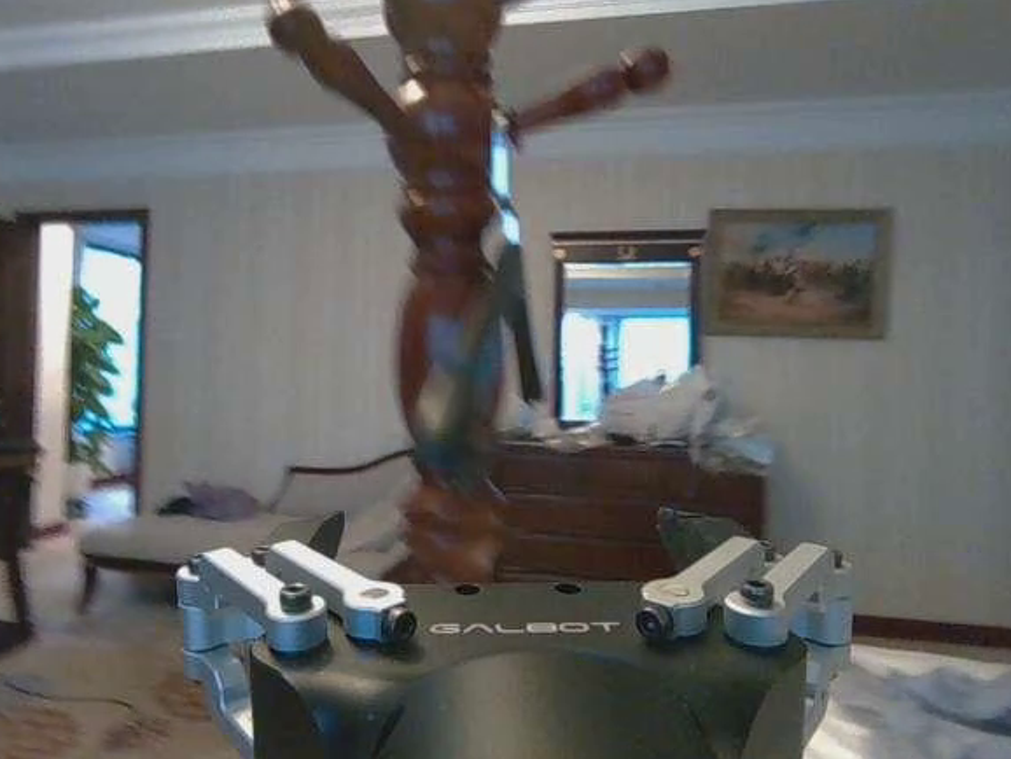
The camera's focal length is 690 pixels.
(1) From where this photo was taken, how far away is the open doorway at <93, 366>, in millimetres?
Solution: 5128
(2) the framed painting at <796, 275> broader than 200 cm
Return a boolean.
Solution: False
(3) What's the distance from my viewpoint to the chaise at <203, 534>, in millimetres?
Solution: 3215
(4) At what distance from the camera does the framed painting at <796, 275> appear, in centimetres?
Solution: 330.7
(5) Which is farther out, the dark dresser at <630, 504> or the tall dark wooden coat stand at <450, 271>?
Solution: dark dresser
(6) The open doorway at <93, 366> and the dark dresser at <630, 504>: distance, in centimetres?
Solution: 415.8
